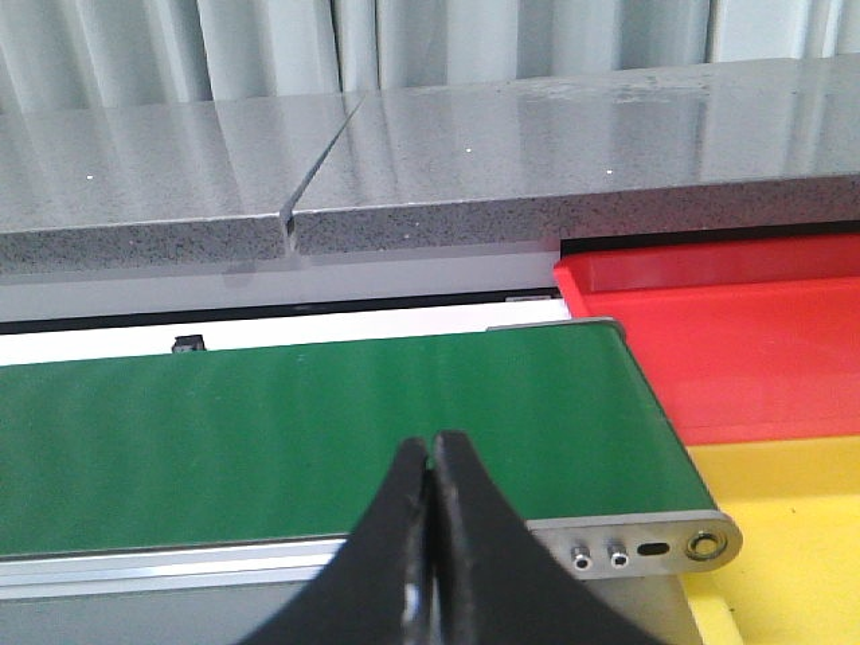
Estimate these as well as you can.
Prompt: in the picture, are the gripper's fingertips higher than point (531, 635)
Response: Yes.

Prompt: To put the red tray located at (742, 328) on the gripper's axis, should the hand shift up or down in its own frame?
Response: Move down.

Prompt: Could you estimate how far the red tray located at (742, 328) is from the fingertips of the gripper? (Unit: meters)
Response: Estimated at 0.443 m.

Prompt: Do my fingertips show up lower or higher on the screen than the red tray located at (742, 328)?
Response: In the frame, the fingertips appear lower than the red tray located at (742, 328).

